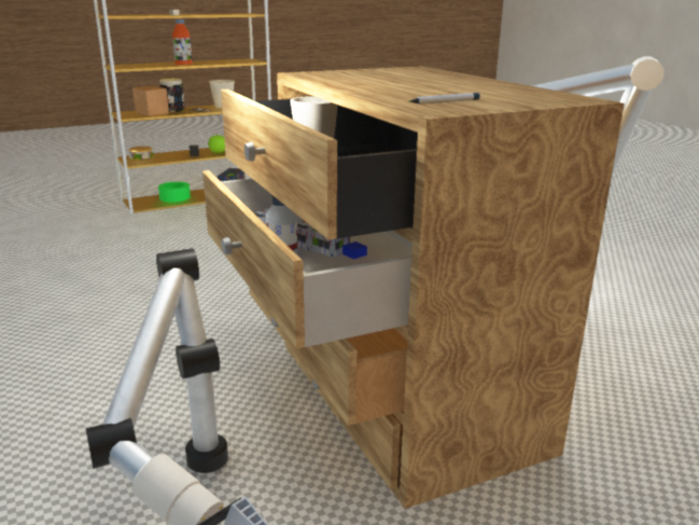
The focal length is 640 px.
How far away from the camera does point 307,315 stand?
81.0 centimetres

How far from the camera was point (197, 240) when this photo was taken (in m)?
2.04

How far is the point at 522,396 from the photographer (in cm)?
99.8

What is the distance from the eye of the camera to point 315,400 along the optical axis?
1236 mm

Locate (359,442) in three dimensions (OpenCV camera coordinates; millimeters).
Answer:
(16, 302, 1073)

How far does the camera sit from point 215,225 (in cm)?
113.9

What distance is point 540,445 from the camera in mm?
1061

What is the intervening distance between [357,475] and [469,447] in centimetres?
19.1

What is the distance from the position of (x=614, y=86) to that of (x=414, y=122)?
714mm

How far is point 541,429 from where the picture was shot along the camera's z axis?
104.7cm

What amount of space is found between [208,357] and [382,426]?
0.29 meters

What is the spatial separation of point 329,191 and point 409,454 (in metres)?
0.42

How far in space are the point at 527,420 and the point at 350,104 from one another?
565 millimetres

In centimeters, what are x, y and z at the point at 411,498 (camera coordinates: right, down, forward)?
(9.5, 35.9, 97.3)

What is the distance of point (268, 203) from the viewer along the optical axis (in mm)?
1236

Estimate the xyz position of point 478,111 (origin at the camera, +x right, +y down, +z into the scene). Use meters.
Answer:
(0.161, -0.188, 0.805)

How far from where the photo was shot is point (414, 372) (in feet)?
2.90
